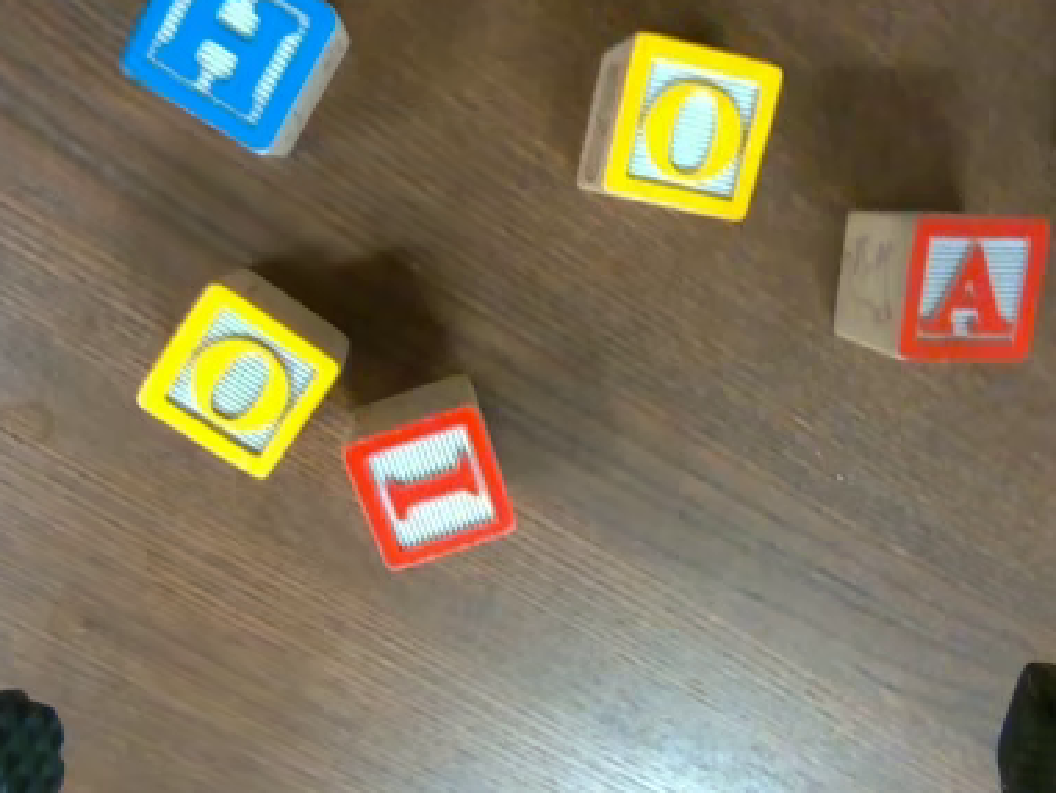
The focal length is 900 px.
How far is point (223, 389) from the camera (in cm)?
18.0
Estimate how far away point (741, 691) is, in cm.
24.4
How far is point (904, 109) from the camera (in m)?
0.207
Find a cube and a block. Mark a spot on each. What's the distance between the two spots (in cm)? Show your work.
Cube: at (245, 372), depth ~ 18.0 cm
Block: at (683, 95), depth ~ 17.3 cm
Gap across the image ~ 10.1 cm
Depth gap = 18.0 - 17.3 = 0.7 cm
Straight-line distance = sqrt(gap across the image**2 + depth gap**2) = sqrt(10.1**2 + 0.7**2) = 10.1 cm
